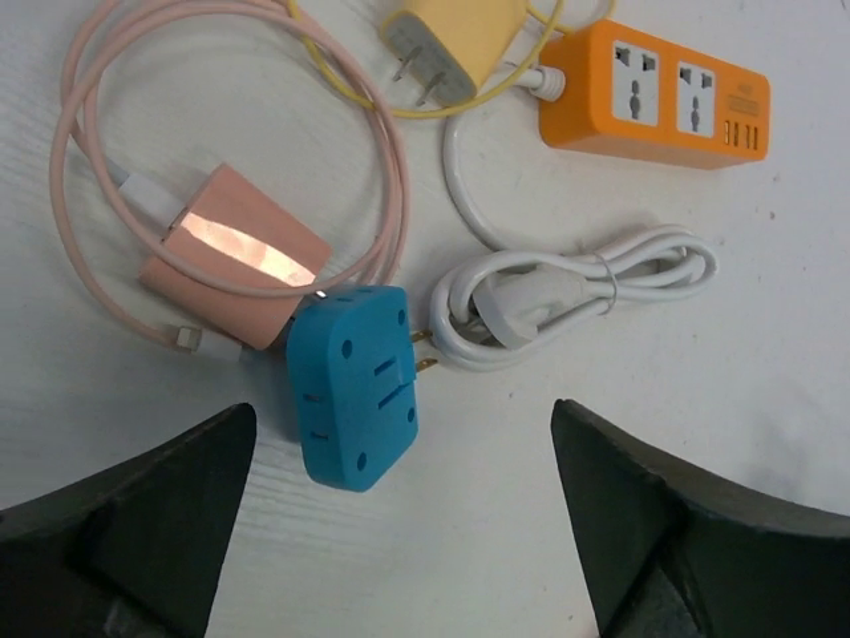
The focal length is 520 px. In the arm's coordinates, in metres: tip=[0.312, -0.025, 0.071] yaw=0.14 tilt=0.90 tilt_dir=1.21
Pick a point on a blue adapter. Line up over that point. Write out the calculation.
Blue adapter: at (349, 348)
Going straight down, the gripper lands at: (366, 392)
Error right in the image ≈ -0.007 m
Error up in the image ≈ 0.015 m
Image right, in the arm's axes = (cos(yaw), sin(yaw)) = (cos(0.14), sin(0.14)) = (0.990, 0.140)
Image up, in the arm's axes = (-sin(yaw), cos(yaw)) = (-0.140, 0.990)
Move = error right × image right + error up × image up = -0.007 × (0.990, 0.140) + 0.015 × (-0.140, 0.990) = (-0.009, 0.014) m
New position = tip + move = (0.312, -0.025) + (-0.009, 0.014) = (0.303, -0.011) m
Length of the move = √((-0.009)² + 0.014²) = 0.017 m
Lined up already (within 0.02 m)? 0.017 < 0.02, so yes
